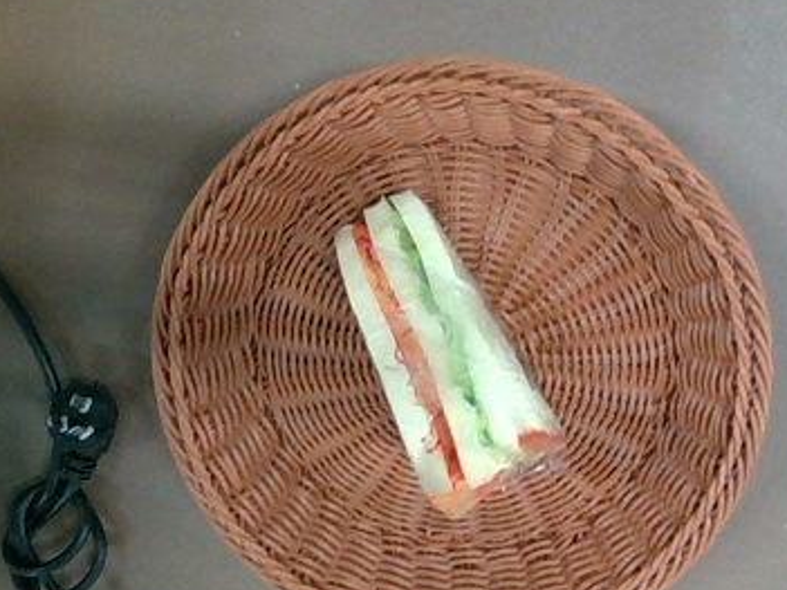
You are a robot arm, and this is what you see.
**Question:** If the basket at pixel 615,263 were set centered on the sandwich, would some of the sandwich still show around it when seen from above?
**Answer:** no

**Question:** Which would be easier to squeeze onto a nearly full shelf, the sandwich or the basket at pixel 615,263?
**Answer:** the sandwich

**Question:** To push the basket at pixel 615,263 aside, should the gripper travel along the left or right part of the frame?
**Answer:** right

